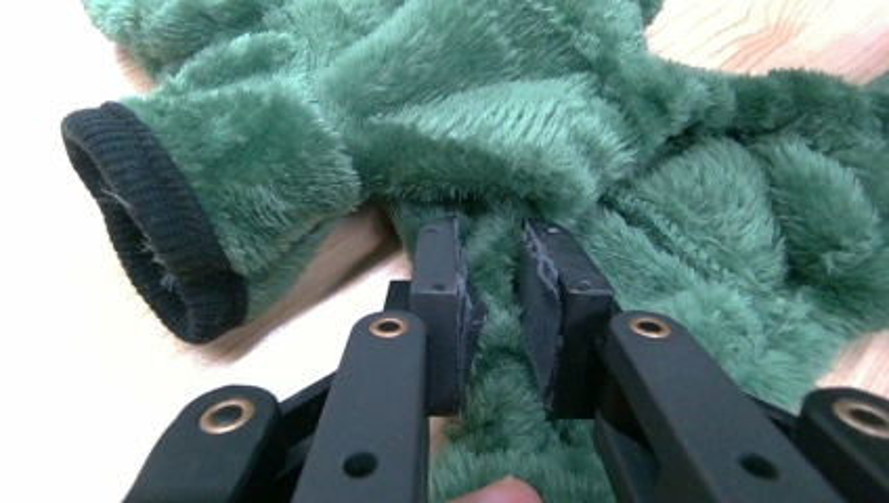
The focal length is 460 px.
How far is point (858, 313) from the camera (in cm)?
9.9
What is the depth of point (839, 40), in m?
0.186
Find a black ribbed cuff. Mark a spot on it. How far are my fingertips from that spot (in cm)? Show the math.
Where the fingertips would meet: at (483, 281), depth ~ 11.4 cm
Black ribbed cuff: at (187, 281), depth ~ 8.3 cm
Ahead = object depth - fingertip depth = 8.3 - 11.4 = -3.1 cm
Right of the fingertips ~ -5.7 cm
Down from the fingertips ~ -0.2 cm
Straight-line distance = sqrt(ahead**2 + right**2 + down**2) = sqrt((-3.1)**2 + (-5.7)**2 + (-0.2)**2) = 6.5 cm
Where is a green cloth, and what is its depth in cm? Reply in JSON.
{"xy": [275, 118], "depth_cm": 9.3}
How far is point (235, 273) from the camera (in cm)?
8.9
